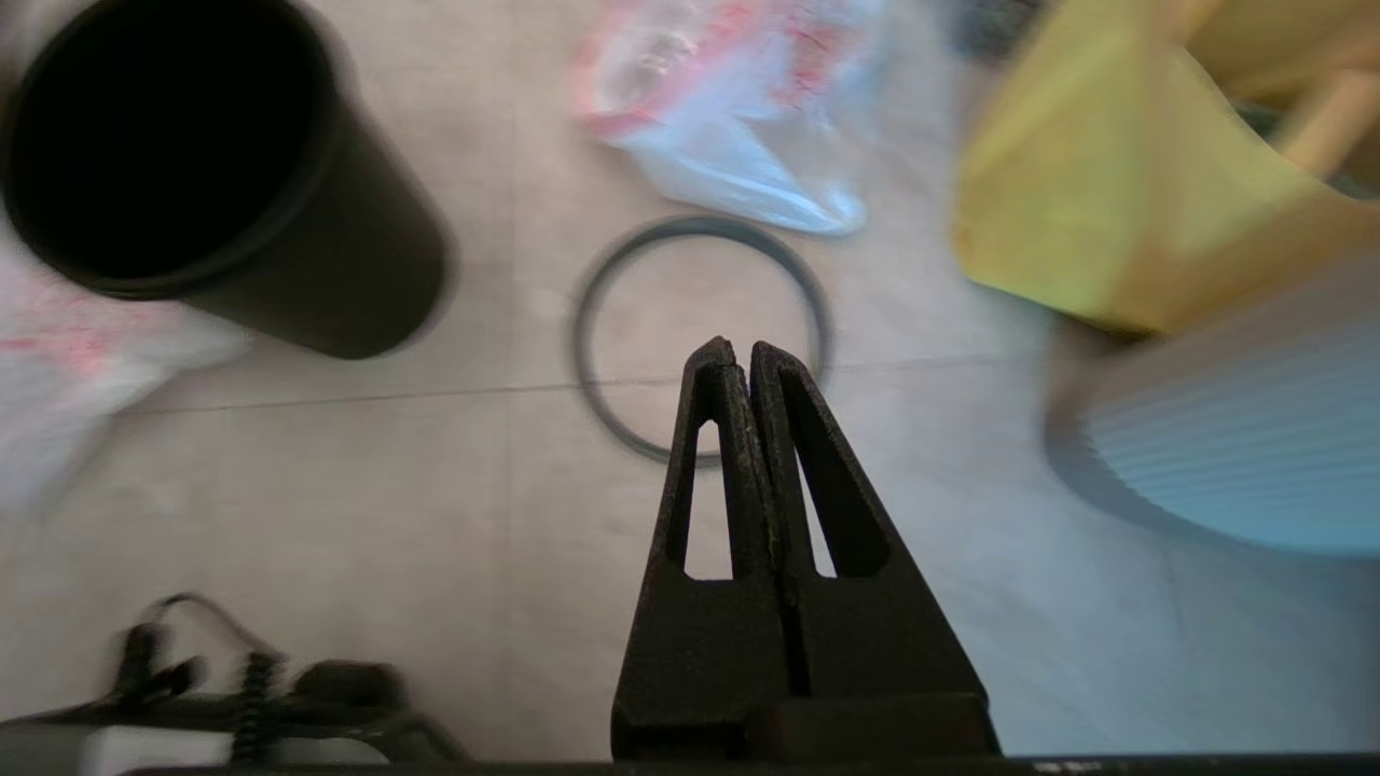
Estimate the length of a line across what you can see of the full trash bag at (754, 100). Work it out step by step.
Physical size ≈ 31.0 cm
Edge pixels: (576, 71), (872, 120)
Size in pixels = √((872 - 576)² + (120 - 71)²) = 300 px
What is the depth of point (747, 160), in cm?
63.2
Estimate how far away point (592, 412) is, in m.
0.69
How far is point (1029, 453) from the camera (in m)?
0.65
